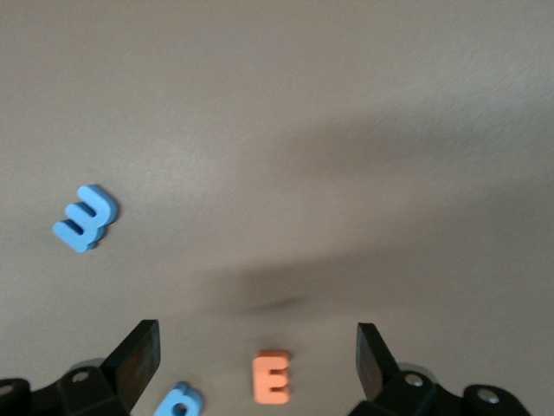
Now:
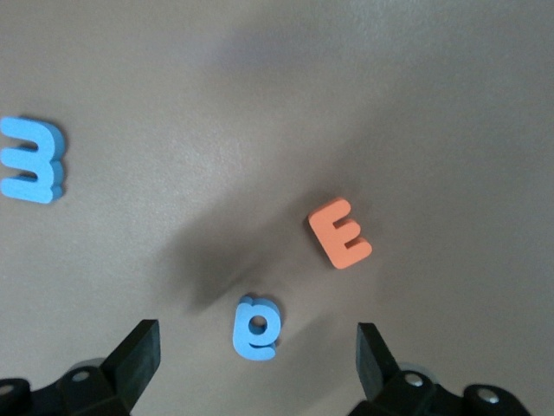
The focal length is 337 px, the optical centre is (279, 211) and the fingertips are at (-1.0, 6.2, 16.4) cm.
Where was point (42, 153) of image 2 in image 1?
[96, 220]
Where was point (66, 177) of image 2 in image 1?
[103, 237]
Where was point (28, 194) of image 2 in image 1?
[69, 239]
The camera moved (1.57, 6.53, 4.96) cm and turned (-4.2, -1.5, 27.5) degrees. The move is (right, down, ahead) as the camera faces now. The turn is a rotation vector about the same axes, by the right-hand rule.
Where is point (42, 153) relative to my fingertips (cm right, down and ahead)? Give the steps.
In image 1: (96, 220)
Lens distortion: small
With the camera's turn undone = (96, 220) rotated by (4.2, 1.5, -27.5) degrees = (127, 276)
Parallax in y = 276 - 153 = 123 px
Pixels from centre = 276 - 211 = 65 px
Depth = (focal length · move down - pixels from centre · move ahead) / parallax = (337 · 6.53 - 65 · 4.96) / 123 = (2200.61 - 322.4) / 123 = 1878.21 / 123 = 15.3 cm
Right of the camera ≈ -10.9 cm
Down from the camera ≈ -2.7 cm
Offset = (right, down, depth) - fingertips = (-10.9, -2.7, 15.3) - (-1.0, 6.2, 16.4) = (-9.9, -8.9, -1.1) cm
Between the fingers? no
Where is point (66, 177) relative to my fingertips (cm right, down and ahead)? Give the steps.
In image 1: (103, 237)
Lens distortion: small
With the camera's turn undone = (103, 237) rotated by (4.2, 1.5, -27.5) degrees = (141, 287)
Parallax in y = 287 - 177 = 110 px
Pixels from centre = 287 - 211 = 76 px
Depth = (focal length · move down - pixels from centre · move ahead) / parallax = (337 · 6.53 - 76 · 4.96) / 110 = (2200.61 - 376.96) / 110 = 1823.65 / 110 = 16.6 cm
Right of the camera ≈ -10.7 cm
Down from the camera ≈ -1.7 cm
Offset = (right, down, depth) - fingertips = (-10.7, -1.7, 16.6) - (-1.0, 6.2, 16.4) = (-9.7, -7.9, 0.2) cm
Between the fingers? no
